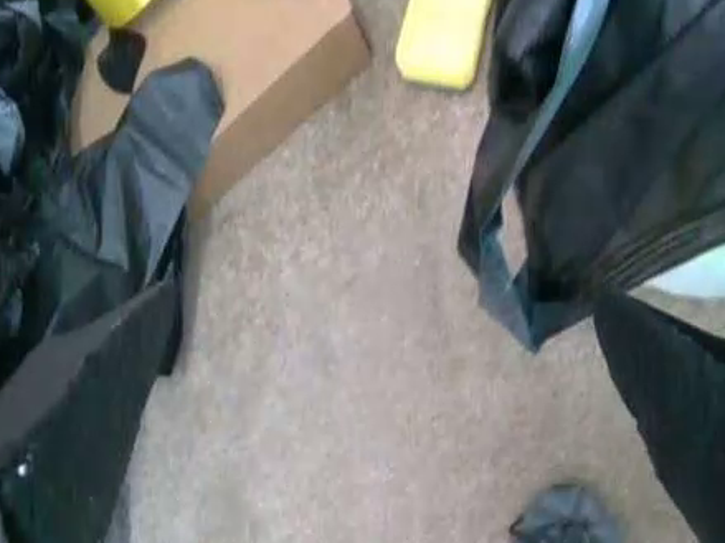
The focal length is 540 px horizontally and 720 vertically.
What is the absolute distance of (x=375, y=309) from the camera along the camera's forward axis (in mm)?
452

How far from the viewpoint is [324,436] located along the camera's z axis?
44.1 cm

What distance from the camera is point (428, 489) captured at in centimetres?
40.7

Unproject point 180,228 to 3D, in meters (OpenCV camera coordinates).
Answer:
(-0.169, -0.030, 0.491)

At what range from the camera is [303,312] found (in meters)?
0.472

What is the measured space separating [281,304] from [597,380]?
260mm

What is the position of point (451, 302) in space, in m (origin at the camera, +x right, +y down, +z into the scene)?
(0.071, 0.019, 0.435)

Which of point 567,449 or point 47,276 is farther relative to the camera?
point 47,276

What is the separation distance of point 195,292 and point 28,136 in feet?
0.633

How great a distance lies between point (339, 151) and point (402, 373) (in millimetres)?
166

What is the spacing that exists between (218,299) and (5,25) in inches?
10.35

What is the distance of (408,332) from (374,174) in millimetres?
113

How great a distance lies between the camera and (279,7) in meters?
0.479

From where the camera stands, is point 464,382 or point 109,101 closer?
point 464,382

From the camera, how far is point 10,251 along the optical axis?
43.6 cm

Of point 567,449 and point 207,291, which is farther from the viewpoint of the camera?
point 207,291

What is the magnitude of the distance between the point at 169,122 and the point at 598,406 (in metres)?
0.389

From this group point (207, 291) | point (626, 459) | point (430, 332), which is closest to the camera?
point (626, 459)

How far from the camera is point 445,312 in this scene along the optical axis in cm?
43.4

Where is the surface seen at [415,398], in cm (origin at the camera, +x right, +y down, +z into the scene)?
(4.2, 7.6, 42.6)

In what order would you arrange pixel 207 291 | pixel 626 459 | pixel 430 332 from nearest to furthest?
pixel 626 459, pixel 430 332, pixel 207 291

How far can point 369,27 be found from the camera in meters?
0.511

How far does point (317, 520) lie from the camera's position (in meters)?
0.427
